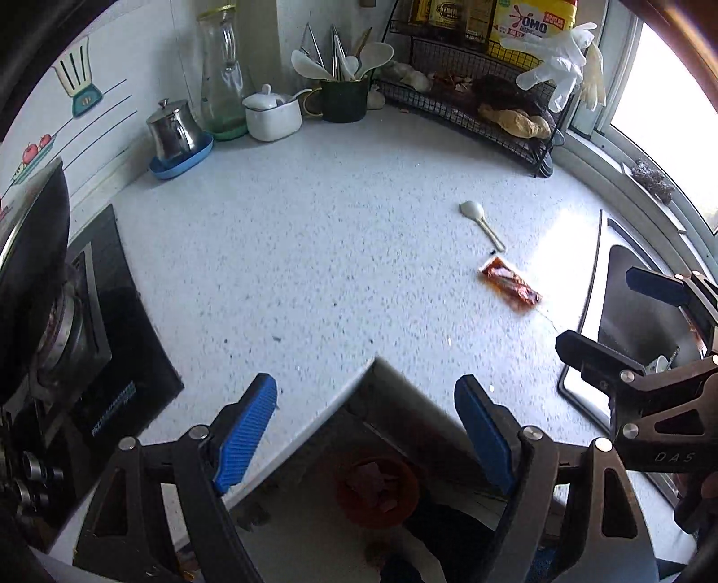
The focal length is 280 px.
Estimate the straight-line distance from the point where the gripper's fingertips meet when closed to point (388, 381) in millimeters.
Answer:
88

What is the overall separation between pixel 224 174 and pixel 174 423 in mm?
330

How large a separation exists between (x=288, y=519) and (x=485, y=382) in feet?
3.00

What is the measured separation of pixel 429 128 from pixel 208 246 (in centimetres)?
41.3

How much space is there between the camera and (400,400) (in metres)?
0.21

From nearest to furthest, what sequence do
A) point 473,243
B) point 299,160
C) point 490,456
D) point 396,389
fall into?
point 490,456 → point 396,389 → point 473,243 → point 299,160

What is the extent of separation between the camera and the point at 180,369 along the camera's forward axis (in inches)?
7.50

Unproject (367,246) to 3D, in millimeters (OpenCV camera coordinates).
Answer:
(6, -55, 263)

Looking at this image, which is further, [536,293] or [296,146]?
[296,146]

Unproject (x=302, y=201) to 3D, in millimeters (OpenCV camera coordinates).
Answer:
(-68, -117, 297)

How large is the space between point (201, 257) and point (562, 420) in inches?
14.76

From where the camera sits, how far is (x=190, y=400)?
0.585 ft

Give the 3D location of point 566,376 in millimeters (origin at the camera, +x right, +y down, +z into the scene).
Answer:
(179, 64, 186)

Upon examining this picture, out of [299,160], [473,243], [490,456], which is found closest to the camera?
[490,456]

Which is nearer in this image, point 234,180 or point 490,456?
point 490,456

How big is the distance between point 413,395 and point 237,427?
14.7 cm

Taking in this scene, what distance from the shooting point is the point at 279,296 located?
0.756 feet

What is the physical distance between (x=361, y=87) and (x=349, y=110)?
47 mm

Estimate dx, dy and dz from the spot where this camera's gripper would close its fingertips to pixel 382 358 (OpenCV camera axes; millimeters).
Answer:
(16, 7, 76)

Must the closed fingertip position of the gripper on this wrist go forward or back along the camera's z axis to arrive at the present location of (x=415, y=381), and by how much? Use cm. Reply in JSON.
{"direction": "forward", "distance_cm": 6.6}

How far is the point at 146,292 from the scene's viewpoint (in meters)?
0.23

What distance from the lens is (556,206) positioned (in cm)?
32.5

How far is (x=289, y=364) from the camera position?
20.0 centimetres

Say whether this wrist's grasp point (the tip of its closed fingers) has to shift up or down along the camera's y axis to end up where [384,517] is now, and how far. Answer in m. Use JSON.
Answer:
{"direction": "down", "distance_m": 0.572}

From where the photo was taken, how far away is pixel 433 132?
0.41m

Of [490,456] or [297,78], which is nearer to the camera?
[490,456]

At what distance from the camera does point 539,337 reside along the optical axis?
0.21 meters
